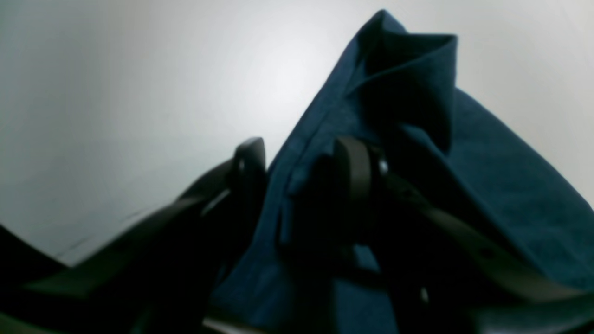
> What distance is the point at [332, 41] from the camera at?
15.5cm
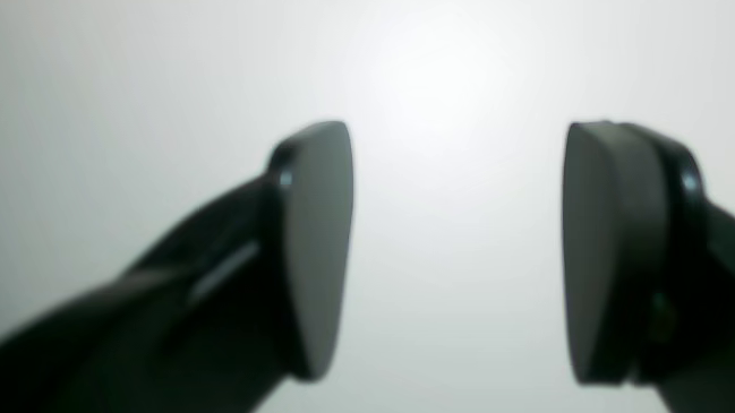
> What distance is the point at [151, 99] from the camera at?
26.0cm
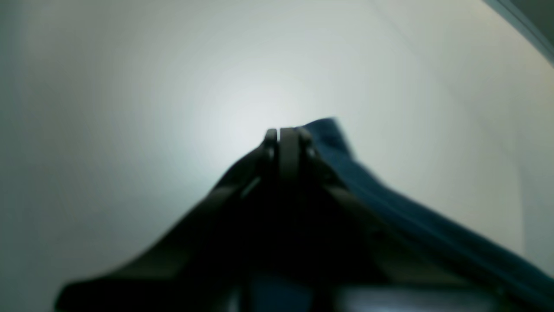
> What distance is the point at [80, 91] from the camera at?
18.1cm
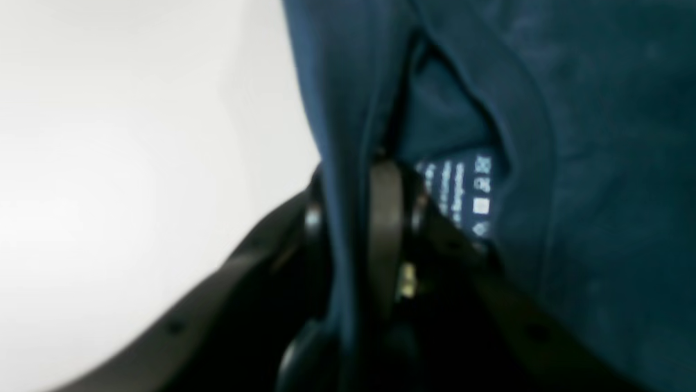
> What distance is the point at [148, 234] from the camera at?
10.3cm
